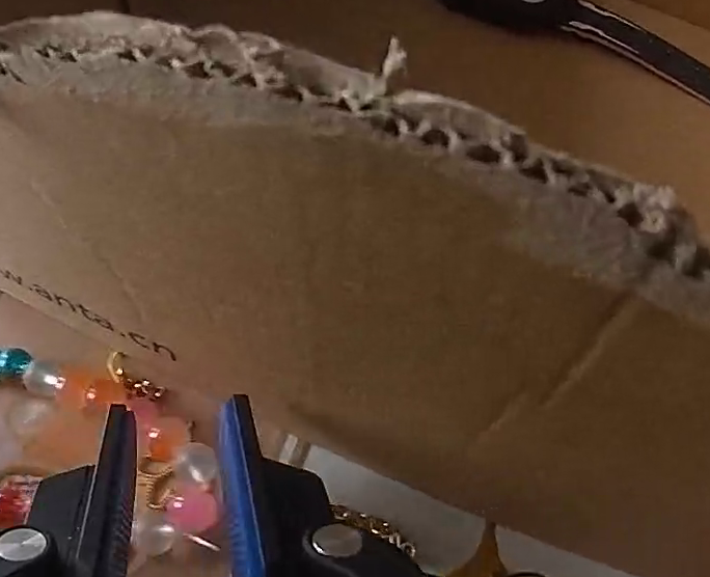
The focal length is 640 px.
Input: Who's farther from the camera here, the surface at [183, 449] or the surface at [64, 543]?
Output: The surface at [183, 449]
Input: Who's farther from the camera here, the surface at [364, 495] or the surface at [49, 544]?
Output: The surface at [364, 495]
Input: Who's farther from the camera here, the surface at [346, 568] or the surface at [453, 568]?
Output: The surface at [453, 568]
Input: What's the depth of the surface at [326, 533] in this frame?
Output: 0.082 meters
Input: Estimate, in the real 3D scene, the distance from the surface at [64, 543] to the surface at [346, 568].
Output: 0.038 meters
